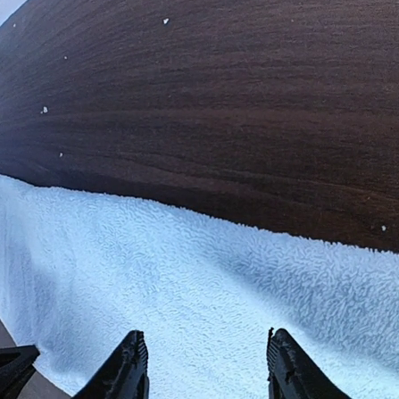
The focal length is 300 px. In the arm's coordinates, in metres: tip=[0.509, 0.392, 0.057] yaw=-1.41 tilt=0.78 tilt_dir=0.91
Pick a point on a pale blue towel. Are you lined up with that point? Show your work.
Pale blue towel: at (181, 283)
Spot straight below the gripper: (244, 323)
Offset right in the picture: about -0.032 m
Offset up in the picture: about 0.014 m
Picture right, in the arm's axes = (cos(yaw), sin(yaw)) = (cos(-1.41), sin(-1.41)) = (0.160, -0.987)
Picture up, in the arm's axes = (-sin(yaw), cos(yaw)) = (0.987, 0.160)
Move = offset right * picture right + offset up * picture up = -0.032 * (0.160, -0.987) + 0.014 * (0.987, 0.160) = (0.009, 0.034) m
Goal = tip + move = (0.509, 0.392) + (0.009, 0.034) = (0.518, 0.426) m
Distance to move = sqrt(0.009^2 + 0.034^2) = 0.035 m
Lined up (within 0.02 m)? 0.035 >= 0.02, so no
